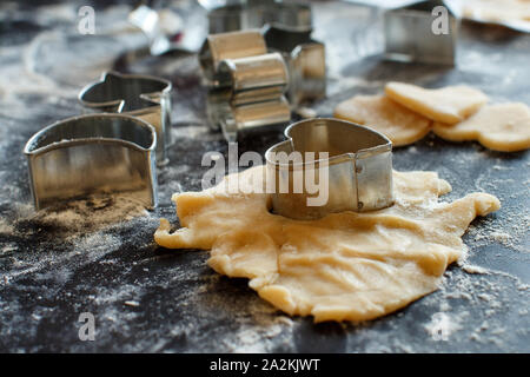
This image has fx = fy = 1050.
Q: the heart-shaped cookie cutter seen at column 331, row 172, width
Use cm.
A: 5 centimetres
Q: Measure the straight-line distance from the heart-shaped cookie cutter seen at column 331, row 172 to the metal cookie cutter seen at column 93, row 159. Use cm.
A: 11 centimetres
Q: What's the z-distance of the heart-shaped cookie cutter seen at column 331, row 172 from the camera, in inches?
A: 16 inches
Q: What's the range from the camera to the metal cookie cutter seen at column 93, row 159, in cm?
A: 45 centimetres
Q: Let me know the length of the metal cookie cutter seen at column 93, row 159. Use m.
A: 0.05 metres
